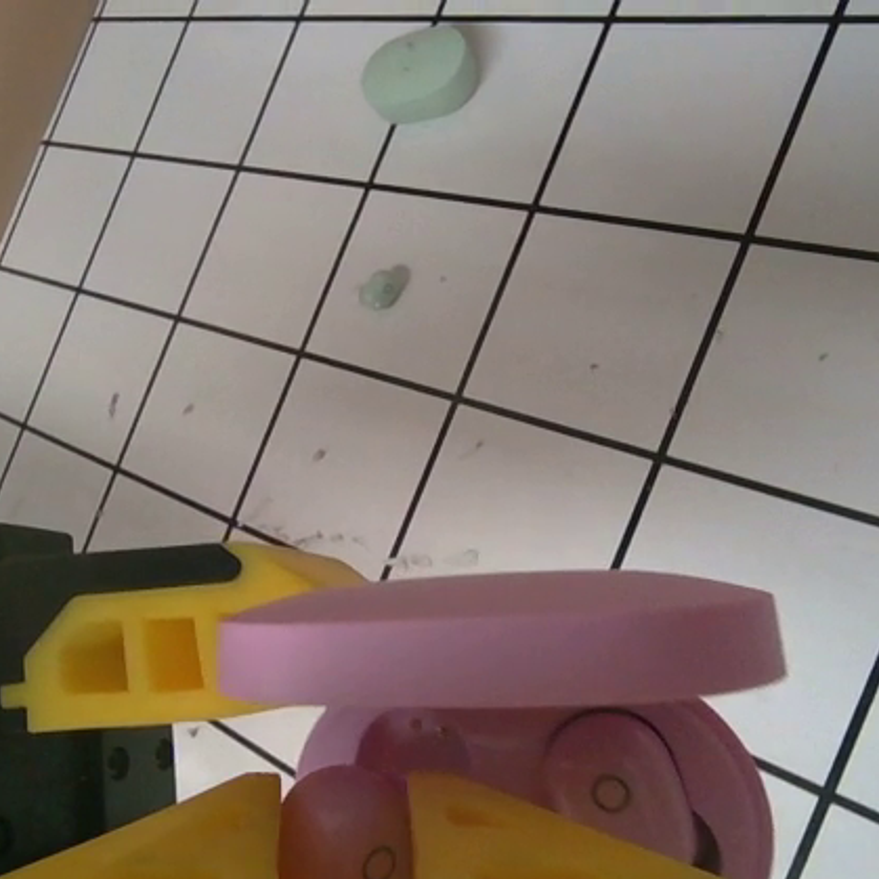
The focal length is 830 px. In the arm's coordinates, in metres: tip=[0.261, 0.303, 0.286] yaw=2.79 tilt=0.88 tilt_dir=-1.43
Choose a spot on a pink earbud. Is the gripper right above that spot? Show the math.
Pink earbud: at (351, 840)
Spot straight below the gripper: (347, 818)
Offset right in the image ≈ 0.006 m
Offset up in the image ≈ -0.001 m
Image right, in the arm's axes = (cos(yaw), sin(yaw)) = (cos(2.79), sin(2.79)) = (-0.939, 0.344)
Image up, in the arm's axes = (-sin(yaw), cos(yaw)) = (-0.344, -0.939)
Move = offset right × image right + offset up × image up = 0.006 × (-0.939, 0.344) + (-0.001) × (-0.344, -0.939) = (-0.005, 0.003) m
Goal = tip + move = (0.261, 0.303) + (-0.005, 0.003) = (0.256, 0.306) m
Distance to move = √((-0.005)² + 0.003²) = 0.006 m
Lined up (within 0.02 m)? 0.006 < 0.02, so yes
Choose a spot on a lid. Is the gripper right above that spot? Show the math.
Lid: at (498, 634)
Spot straight below the gripper: (347, 818)
Offset right in the image ≈ 0.026 m
Offset up in the image ≈ 0.017 m
Image right, in the arm's axes = (cos(yaw), sin(yaw)) = (cos(2.79), sin(2.79)) = (-0.939, 0.344)
Image up, in the arm's axes = (-sin(yaw), cos(yaw)) = (-0.344, -0.939)
Move = offset right × image right + offset up × image up = 0.026 × (-0.939, 0.344) + 0.017 × (-0.344, -0.939) = (-0.030, -0.007) m
Goal = tip + move = (0.261, 0.303) + (-0.030, -0.007) = (0.231, 0.296) m
Distance to move = √((-0.030)² + (-0.007)²) = 0.031 m
Lined up (within 0.02 m)? 0.031 ≥ 0.02, so no
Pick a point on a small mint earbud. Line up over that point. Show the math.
Small mint earbud: at (384, 288)
Spot straight below the gripper: (347, 818)
Offset right in the image ≈ -0.115 m, after correcting for the viewing angle (in raw pixels, the point is right of the landing spot)
Offset up in the image ≈ 0.238 m
Image right, in the arm's axes = (cos(yaw), sin(yaw)) = (cos(2.79), sin(2.79)) = (-0.939, 0.344)
Image up, in the arm's axes = (-sin(yaw), cos(yaw)) = (-0.344, -0.939)
Move = offset right × image right + offset up × image up = -0.115 × (-0.939, 0.344) + 0.238 × (-0.344, -0.939) = (0.026, -0.263) m
Goal = tip + move = (0.261, 0.303) + (0.026, -0.263) = (0.287, 0.040) m
Distance to move = √(0.026² + (-0.263)²) = 0.264 m
Already lined up (within 0.02 m)? 0.264 ≥ 0.02, so no
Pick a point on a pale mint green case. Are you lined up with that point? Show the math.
Pale mint green case: at (416, 74)
Spot straight below the gripper: (347, 818)
Offset right in the image ≈ -0.083 m, after correcting for the viewing angle (in raw pixels, the point is right of the landing spot)
Offset up in the image ≈ 0.342 m
Image right, in the arm's axes = (cos(yaw), sin(yaw)) = (cos(2.79), sin(2.79)) = (-0.939, 0.344)
Image up, in the arm's axes = (-sin(yaw), cos(yaw)) = (-0.344, -0.939)
Move = offset right × image right + offset up × image up = -0.083 × (-0.939, 0.344) + 0.342 × (-0.344, -0.939) = (-0.040, -0.350) m
Goal = tip + move = (0.261, 0.303) + (-0.040, -0.350) = (0.221, -0.047) m
Distance to move = √((-0.040)² + (-0.350)²) = 0.352 m
Lined up (within 0.02 m)? 0.352 ≥ 0.02, so no
